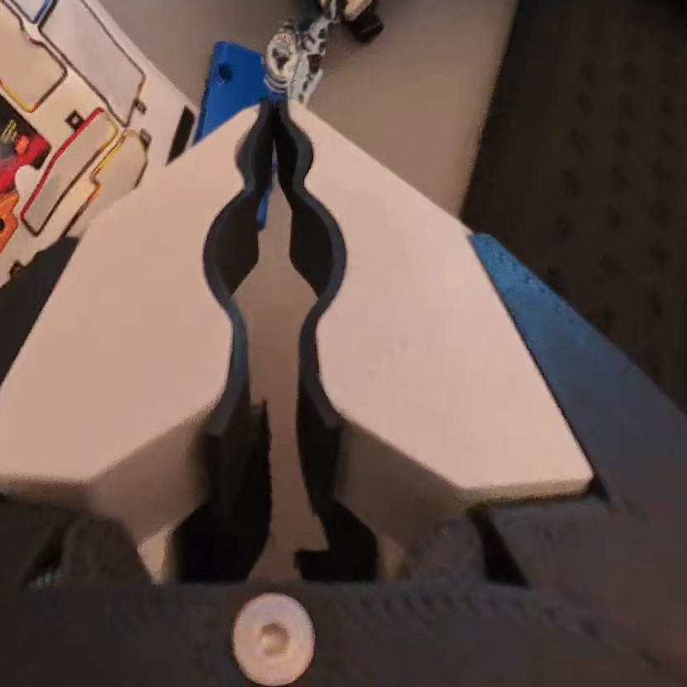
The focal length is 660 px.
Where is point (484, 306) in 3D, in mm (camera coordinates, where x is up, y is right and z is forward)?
(6, 17, 87)

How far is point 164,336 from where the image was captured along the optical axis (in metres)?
0.080

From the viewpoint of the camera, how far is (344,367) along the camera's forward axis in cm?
7.9

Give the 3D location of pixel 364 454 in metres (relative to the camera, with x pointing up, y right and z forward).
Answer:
(-0.010, 0.002, 0.073)

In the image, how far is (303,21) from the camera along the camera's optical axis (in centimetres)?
21.2

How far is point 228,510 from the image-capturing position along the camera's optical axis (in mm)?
166

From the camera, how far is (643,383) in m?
0.080

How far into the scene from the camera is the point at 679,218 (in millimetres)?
269

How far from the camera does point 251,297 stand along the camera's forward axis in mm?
181

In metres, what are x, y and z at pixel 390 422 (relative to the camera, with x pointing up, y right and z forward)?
(-0.007, 0.004, 0.074)

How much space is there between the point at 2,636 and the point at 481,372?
5.2 cm

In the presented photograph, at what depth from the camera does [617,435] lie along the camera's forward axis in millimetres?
76

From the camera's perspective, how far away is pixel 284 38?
154 millimetres
